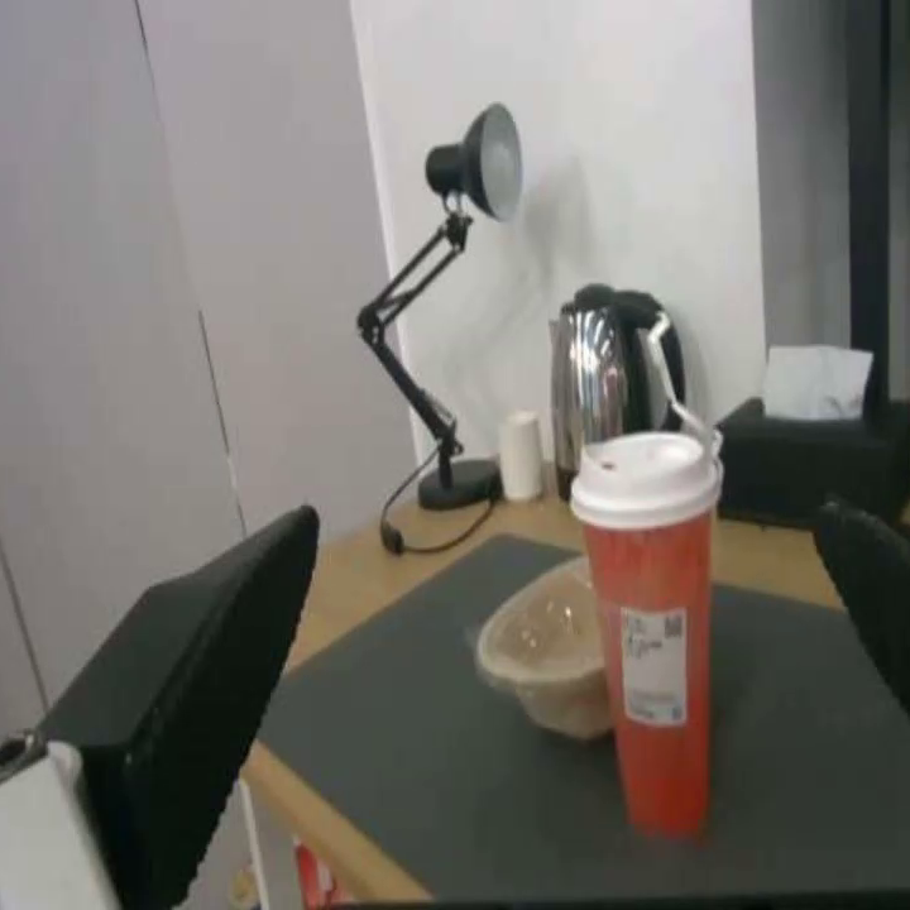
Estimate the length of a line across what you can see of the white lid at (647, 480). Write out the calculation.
True size ~ 8.4 cm
Edges: (574, 480), (718, 480)
Apparent size = 718 - 574 = 144 px
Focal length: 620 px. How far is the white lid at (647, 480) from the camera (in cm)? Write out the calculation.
Distance from the camera = focal length * true size / apparent size = 620 * 8.4 / 144 = 36.2 cm
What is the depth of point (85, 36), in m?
1.113
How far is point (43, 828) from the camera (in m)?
0.061
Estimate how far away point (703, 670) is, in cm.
37.9
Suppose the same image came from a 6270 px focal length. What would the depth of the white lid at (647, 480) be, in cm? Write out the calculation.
Distance from the camera = focal length * true size / apparent size = 6270 * 8.4 / 144 = 365.8 cm
